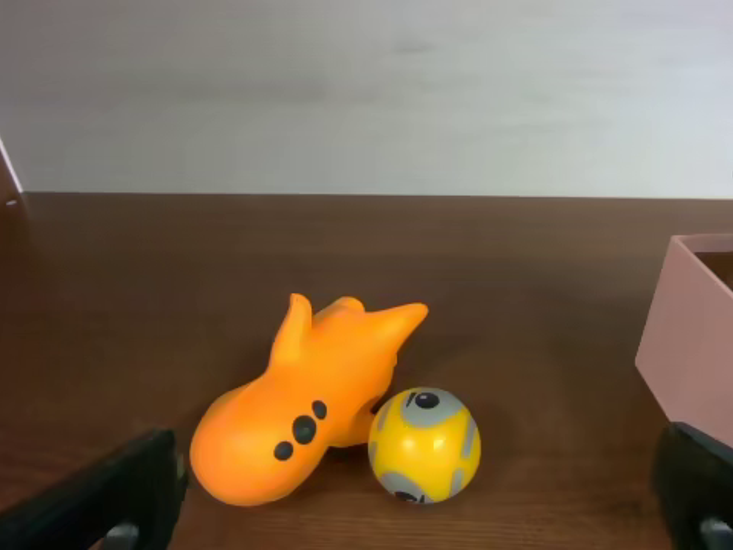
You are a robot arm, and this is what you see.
### Hand placement for shoving the orange toy away from the gripper: right or left side of it, from the camera's view?
right

### To drag the yellow ball away from the orange toy, should I pull it leftward in the picture?
no

